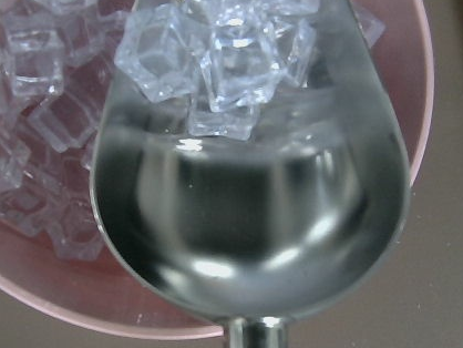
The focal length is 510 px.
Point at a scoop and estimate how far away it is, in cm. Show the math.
Pixel: (254, 232)
Opposite edges: (166, 300), (408, 183)
Size in the image = √((408 − 166)² + (300 − 183)²) = 269 px
Actual size ≈ 8.0 cm
Distance = focal length × actual size / size in the image = 510 × 8.0 / 269 = 15.2 cm
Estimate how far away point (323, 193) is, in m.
0.150
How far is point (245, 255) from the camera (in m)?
0.144
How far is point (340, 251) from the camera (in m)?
0.146
